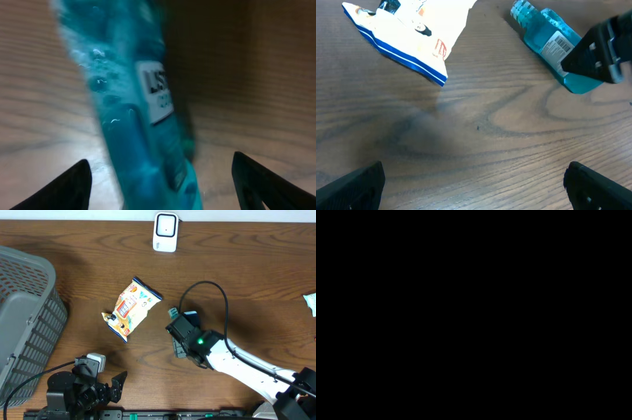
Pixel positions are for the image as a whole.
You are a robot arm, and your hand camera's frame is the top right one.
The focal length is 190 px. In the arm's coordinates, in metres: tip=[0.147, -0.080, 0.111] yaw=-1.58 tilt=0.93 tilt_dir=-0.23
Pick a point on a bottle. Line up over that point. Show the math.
Bottle: pixel (551, 47)
Going straight down, the gripper lands at: (439, 183)
Gap right in the image: about 0.145 m
Gap up in the image: about 0.192 m
Image right, in the arm's axes = (cos(yaw), sin(yaw)) = (cos(-1.58), sin(-1.58)) = (-0.009, -1.000)
Image up, in the arm's axes = (-sin(yaw), cos(yaw)) = (1.000, -0.009)
Move = gap right * image right + gap up * image up = 0.145 * (-0.009, -1.000) + 0.192 * (1.000, -0.009) = (0.191, -0.147) m
New position = tip + move = (0.147, -0.080) + (0.191, -0.147) = (0.338, -0.227) m
Distance to move = sqrt(0.191^2 + (-0.147)^2) = 0.241 m
Lined up already (within 0.02 m)? 0.241 >= 0.02, so no
